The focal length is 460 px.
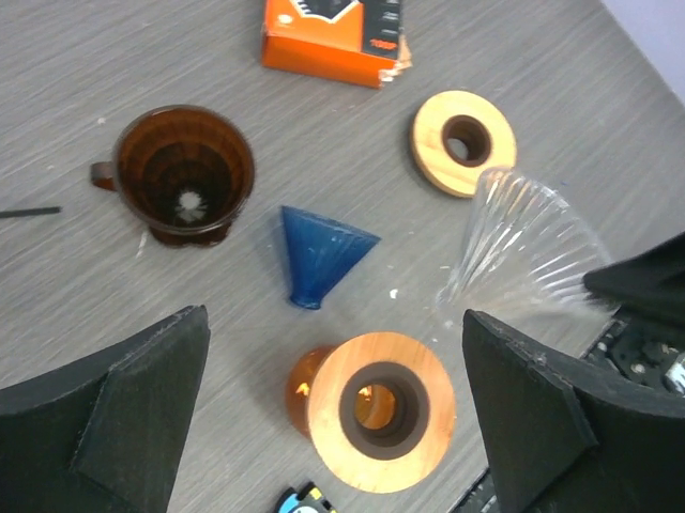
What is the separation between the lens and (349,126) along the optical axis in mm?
493

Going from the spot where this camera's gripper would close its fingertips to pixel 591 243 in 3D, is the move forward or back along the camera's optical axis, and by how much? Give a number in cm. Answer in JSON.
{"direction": "forward", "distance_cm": 11.3}

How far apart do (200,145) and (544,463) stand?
370 mm

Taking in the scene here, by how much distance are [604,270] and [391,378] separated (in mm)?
144

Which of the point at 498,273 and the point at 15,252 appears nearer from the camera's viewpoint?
the point at 498,273

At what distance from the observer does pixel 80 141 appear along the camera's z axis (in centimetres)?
41.7

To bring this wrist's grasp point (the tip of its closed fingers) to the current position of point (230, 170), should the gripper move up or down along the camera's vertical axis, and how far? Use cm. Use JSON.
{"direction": "up", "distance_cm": 9.2}

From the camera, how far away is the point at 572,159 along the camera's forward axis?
1.853 ft

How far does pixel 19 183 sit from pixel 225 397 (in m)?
0.258

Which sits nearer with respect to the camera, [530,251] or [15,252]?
[530,251]

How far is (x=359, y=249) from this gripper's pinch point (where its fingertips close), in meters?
0.277

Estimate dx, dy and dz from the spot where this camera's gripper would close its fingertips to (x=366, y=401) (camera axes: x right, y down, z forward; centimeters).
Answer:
(1.9, 8.0, 16.6)

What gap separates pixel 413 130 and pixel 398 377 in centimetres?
28.2

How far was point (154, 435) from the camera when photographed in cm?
10.6

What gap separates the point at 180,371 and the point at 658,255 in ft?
0.755

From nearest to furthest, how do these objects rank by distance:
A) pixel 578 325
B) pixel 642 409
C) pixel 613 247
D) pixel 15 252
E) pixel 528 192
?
pixel 642 409
pixel 528 192
pixel 15 252
pixel 578 325
pixel 613 247

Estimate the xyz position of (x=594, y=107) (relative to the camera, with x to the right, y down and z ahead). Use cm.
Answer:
(32.5, -19.3, 59.3)

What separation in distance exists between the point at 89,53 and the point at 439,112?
13.84 inches

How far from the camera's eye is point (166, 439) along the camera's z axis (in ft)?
0.371

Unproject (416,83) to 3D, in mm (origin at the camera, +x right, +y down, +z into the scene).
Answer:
(85, -197, 527)

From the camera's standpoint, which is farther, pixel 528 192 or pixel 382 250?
pixel 382 250

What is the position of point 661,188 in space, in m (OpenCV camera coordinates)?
(0.414, -0.088, 0.595)

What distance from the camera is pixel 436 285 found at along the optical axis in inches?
18.91

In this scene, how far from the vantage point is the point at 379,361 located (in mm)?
301

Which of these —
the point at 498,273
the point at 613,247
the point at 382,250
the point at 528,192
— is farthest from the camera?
the point at 613,247

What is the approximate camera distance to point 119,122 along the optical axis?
430mm

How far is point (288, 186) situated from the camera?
46.1 centimetres
